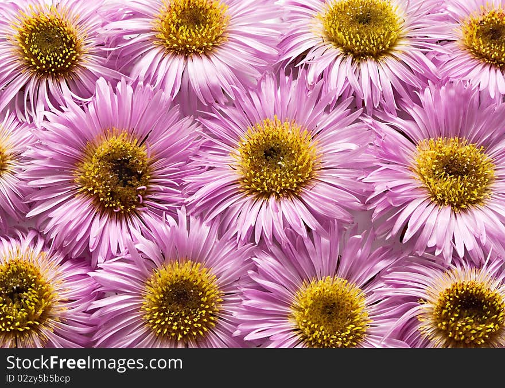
Query: what is distance of the golden disc floret @ [115, 172] to the camera
Reply in plain English.
Result: Estimated at 0.192 m.
Query: For the log: distance between the daisy @ [108, 168] and pixel [7, 332]? Reply in plain English.
Result: ~0.038 m
Query: Give the depth of pixel [229, 249] relative to the camera. Reply in plain English.
Result: Looks like 0.191 m.
Query: the depth at the daisy @ [108, 168]? Reply in plain English.
Result: It's roughly 0.192 m from the lens.
Query: Depth of pixel [117, 257] from the viewer? Reply in plain English.
Result: About 0.190 m from the camera.
Query: What's the range from the camera to pixel [471, 11]? Reply in plain English.
Result: I'd estimate 0.200 m.
